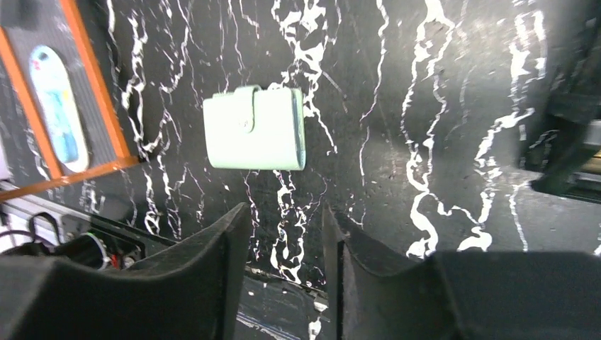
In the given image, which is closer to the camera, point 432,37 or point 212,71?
point 432,37

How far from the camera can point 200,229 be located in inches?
15.39

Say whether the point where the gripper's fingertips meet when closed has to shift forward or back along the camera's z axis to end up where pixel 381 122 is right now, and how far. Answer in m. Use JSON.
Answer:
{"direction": "forward", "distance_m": 0.111}

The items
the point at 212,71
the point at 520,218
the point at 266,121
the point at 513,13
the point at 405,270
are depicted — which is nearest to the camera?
the point at 405,270

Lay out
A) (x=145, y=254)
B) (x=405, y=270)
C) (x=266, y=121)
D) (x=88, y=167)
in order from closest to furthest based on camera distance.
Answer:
1. (x=405, y=270)
2. (x=266, y=121)
3. (x=88, y=167)
4. (x=145, y=254)

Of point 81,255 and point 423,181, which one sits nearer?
point 423,181

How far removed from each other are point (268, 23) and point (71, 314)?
0.947ft

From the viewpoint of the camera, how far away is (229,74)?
31.2 centimetres

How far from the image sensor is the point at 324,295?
0.336m

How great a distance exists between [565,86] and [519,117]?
31 mm

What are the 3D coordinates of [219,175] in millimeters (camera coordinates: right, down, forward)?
(-94, 2, 353)

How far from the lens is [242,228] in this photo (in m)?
0.120

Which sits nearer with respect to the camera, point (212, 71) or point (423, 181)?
point (423, 181)

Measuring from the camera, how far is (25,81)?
435 mm

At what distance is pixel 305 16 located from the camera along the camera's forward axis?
0.866 ft

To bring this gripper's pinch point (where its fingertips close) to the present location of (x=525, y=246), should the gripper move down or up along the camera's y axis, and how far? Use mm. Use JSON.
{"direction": "down", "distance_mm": 40}

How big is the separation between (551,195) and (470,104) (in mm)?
89

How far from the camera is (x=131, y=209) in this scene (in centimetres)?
44.2

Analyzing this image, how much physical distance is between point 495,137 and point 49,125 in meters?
0.534

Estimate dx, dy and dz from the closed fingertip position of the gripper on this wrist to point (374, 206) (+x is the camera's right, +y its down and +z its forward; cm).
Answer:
(7.6, 1.3, 13.4)

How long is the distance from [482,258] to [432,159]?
0.235 meters

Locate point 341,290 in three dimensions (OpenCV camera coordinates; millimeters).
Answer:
(10, 30, 78)

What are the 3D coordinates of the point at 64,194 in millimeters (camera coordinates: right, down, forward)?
(-398, 36, 510)

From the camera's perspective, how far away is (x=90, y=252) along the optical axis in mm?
458

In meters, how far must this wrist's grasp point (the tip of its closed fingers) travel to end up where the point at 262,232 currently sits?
0.208

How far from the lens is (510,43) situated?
21.0 cm

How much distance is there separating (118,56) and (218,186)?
0.203m
